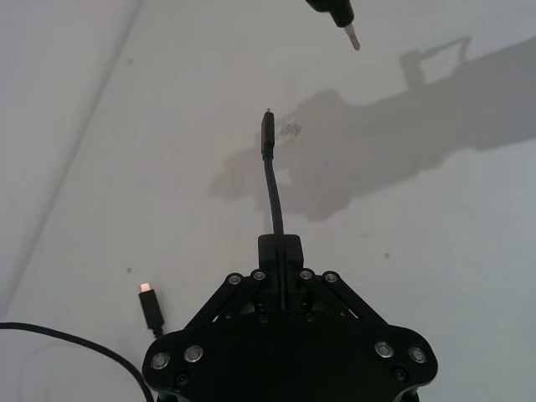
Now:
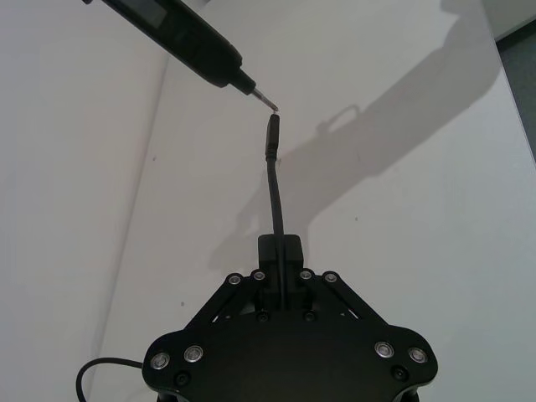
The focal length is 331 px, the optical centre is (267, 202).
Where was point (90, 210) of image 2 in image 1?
[33, 92]
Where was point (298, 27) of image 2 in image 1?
out of view
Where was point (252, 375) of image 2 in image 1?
on the gripper
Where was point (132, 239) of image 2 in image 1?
[83, 145]
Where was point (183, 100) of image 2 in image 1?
out of view
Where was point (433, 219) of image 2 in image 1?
[497, 285]
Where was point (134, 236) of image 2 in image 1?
[86, 142]
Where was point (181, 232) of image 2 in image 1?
[146, 160]
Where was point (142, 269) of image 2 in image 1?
[88, 190]
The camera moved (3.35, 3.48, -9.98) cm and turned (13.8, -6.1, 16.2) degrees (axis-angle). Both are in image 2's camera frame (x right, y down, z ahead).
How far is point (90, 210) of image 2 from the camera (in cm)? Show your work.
In image 1: (33, 92)
Lens distortion: small
Corrected for the turn = (33, 92) rotated by (-13.8, 6.1, -16.2) degrees = (79, 236)
Disparity in y = 236 - 210 = 26 px
Pixels from centre = 236 - 202 = 34 px
Depth = (focal length * move down - pixels from centre * move ahead) / disparity = (331 * 3.48 - 34 * (-9.98)) / 26 = (1151.88 - (-339.32)) / 26 = 1491.2 / 26 = 57.4 cm
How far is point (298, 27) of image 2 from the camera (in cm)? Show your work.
In image 1: out of view, so can't triangulate
Estimated depth ~ 51.8 cm
